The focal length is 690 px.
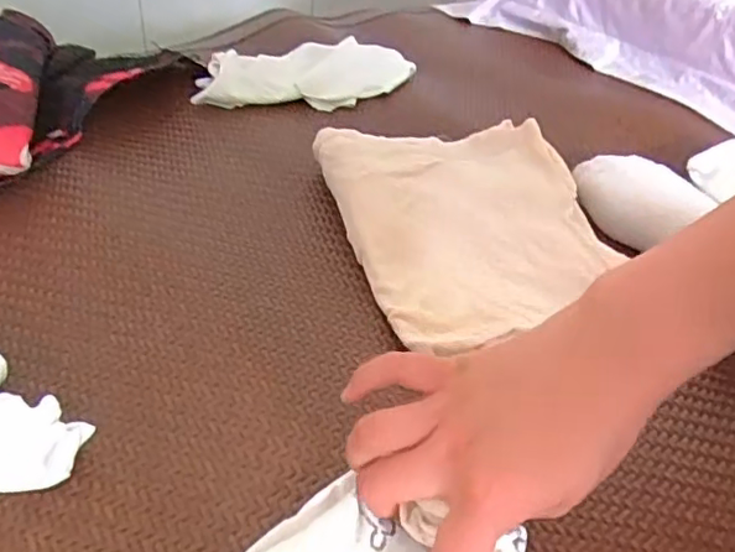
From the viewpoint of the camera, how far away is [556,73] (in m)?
0.801

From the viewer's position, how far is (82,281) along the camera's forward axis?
0.433 metres

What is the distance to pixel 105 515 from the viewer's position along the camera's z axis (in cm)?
30.8

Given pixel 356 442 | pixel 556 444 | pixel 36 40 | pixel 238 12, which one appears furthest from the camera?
pixel 238 12

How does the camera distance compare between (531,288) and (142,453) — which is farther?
(531,288)

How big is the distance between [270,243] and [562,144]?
13.66 inches

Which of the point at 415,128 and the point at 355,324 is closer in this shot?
the point at 355,324

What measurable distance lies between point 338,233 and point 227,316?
11.6 centimetres

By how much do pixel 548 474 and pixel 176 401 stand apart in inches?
7.71

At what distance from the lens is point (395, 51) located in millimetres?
710

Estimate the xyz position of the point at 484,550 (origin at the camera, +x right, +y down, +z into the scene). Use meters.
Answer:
(0.046, 0.108, 0.273)

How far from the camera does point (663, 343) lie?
0.856 feet

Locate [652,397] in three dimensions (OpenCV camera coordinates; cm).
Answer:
(11.0, 4.7, 26.6)

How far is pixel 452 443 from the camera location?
0.283 m

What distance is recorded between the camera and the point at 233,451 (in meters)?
0.343

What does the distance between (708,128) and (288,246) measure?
18.26 inches

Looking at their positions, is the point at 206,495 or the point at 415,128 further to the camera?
the point at 415,128

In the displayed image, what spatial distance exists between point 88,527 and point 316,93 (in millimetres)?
458

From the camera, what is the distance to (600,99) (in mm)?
749

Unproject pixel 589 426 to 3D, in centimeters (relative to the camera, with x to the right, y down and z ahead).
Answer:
(8.7, 5.9, 26.9)

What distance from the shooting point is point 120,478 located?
0.325 meters

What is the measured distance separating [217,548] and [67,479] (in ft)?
0.260

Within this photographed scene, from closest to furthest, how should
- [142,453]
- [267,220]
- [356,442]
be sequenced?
1. [356,442]
2. [142,453]
3. [267,220]
